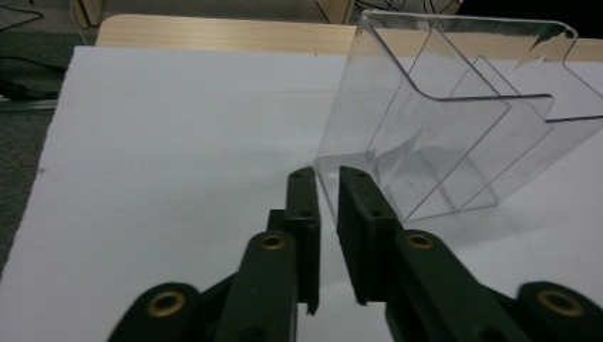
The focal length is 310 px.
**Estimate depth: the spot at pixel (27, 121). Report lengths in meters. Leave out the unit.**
1.003

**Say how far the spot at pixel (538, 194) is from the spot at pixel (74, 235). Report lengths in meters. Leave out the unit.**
0.305

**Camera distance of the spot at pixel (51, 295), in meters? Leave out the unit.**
0.134

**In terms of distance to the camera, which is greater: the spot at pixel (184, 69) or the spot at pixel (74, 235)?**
spot at pixel (184, 69)

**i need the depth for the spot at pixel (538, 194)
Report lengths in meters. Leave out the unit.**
0.232

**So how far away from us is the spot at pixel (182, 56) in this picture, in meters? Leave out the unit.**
0.258

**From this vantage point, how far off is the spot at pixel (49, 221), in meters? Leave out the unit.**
0.154

